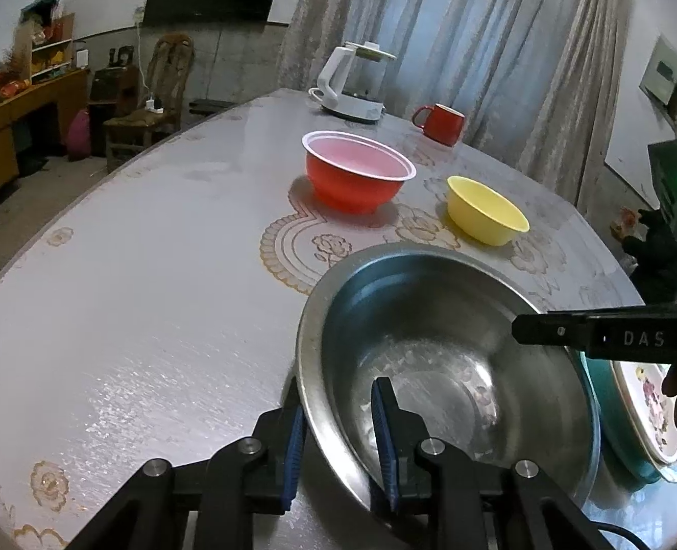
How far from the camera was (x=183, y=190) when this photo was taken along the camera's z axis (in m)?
0.271

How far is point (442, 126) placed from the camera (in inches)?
25.93

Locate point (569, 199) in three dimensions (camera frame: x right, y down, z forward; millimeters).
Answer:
(1387, -494, 1486)

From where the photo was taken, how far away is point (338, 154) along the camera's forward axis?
33.5 cm

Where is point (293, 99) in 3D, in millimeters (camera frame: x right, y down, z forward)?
(-105, -421, 661)

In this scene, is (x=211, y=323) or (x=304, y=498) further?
(x=211, y=323)

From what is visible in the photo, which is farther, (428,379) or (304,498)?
(428,379)

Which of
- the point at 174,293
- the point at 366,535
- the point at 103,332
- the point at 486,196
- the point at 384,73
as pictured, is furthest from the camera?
the point at 384,73

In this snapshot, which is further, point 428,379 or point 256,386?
point 428,379

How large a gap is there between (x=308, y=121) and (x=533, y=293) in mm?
467

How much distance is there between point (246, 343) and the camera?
170mm

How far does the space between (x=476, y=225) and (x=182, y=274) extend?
0.967 ft

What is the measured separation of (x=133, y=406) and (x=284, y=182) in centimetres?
26.2

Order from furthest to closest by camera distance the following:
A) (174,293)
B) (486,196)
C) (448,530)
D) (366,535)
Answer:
(486,196), (174,293), (366,535), (448,530)

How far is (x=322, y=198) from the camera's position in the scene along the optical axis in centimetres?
30.3

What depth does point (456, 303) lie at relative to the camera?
0.187 m

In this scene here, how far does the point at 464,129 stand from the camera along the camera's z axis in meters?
1.633

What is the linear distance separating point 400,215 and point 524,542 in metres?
0.319

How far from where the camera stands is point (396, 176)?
1.040 feet

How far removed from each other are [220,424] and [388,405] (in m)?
0.089

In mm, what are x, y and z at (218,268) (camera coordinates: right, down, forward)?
(-83, -5, 207)

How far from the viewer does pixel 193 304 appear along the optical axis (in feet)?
0.588

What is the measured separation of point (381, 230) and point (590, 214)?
1.999 meters
